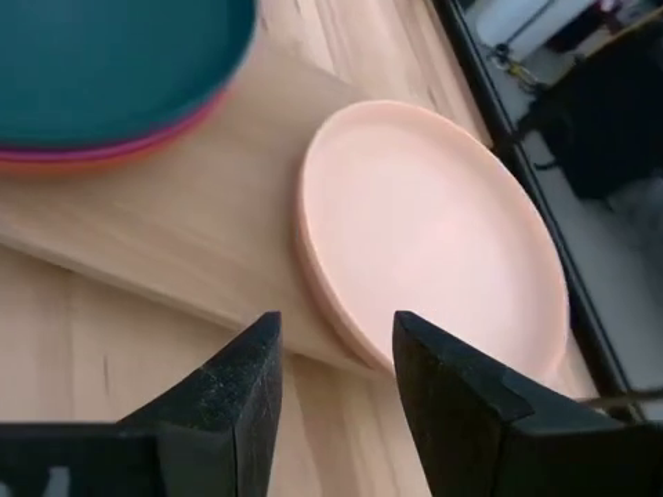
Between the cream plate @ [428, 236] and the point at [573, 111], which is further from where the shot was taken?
the point at [573, 111]
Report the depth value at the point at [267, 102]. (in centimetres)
about 27.0 centimetres
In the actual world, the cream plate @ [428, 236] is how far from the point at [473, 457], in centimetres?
about 21.3 centimetres
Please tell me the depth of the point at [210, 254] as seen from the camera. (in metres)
about 0.207 metres
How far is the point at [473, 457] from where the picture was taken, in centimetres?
about 7.0 centimetres
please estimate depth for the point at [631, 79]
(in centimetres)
about 182.5 centimetres
